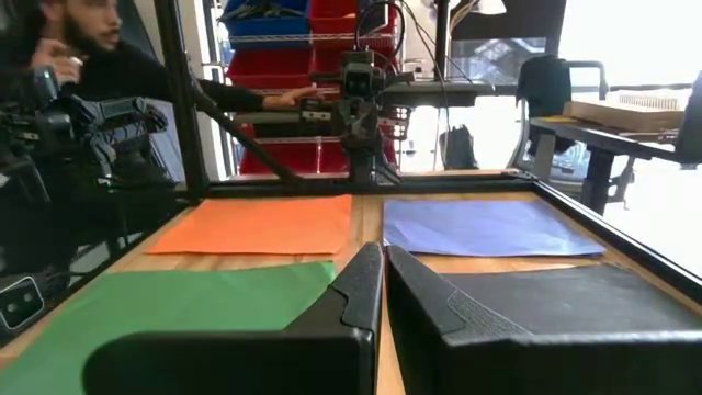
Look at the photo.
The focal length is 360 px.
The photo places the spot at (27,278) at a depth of 387 mm.
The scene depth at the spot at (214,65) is 2379 mm.
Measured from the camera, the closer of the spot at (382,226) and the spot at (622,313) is the spot at (622,313).
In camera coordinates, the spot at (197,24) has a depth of 2316 mm.
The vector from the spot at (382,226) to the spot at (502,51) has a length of 2936 mm.
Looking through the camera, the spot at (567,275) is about 432 mm away.
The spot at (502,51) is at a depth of 2942 mm.
